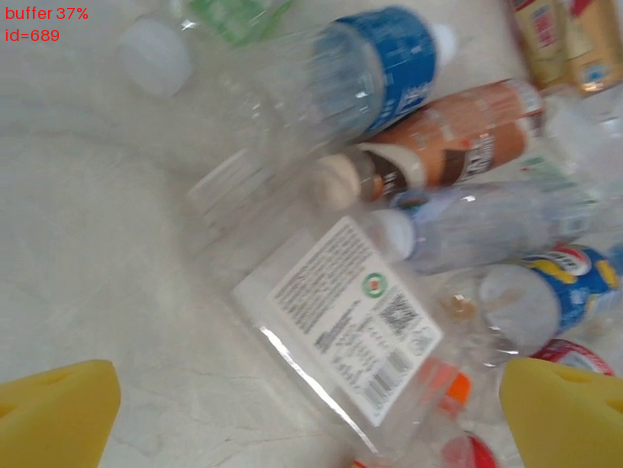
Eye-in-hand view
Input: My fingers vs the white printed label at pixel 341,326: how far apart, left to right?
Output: 1.6 centimeters right
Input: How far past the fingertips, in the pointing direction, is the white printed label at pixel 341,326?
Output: 7.5 centimeters
